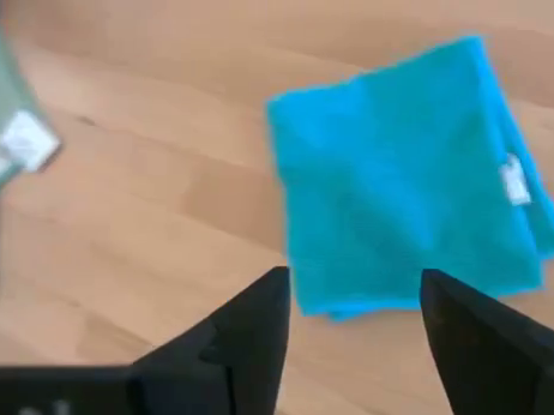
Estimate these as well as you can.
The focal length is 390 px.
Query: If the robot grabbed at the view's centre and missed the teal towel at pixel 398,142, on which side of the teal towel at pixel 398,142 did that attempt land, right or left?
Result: left
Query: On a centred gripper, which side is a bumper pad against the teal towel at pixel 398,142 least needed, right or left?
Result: left
